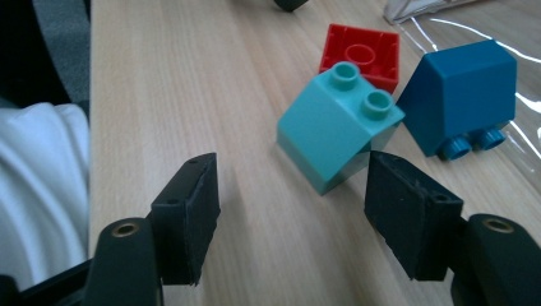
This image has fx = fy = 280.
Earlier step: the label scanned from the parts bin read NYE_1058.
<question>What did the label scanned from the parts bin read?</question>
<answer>NYE_1058</answer>
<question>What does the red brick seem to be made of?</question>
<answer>It seems to be made of hard, shiny plastic.</answer>
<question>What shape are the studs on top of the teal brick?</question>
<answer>The studs are round, like short cylinders.</answer>
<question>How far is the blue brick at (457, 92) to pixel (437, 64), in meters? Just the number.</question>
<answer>0.013</answer>
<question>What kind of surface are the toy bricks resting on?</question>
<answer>A light wood-grain tabletop</answer>
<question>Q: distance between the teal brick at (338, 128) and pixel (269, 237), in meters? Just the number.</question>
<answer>0.047</answer>
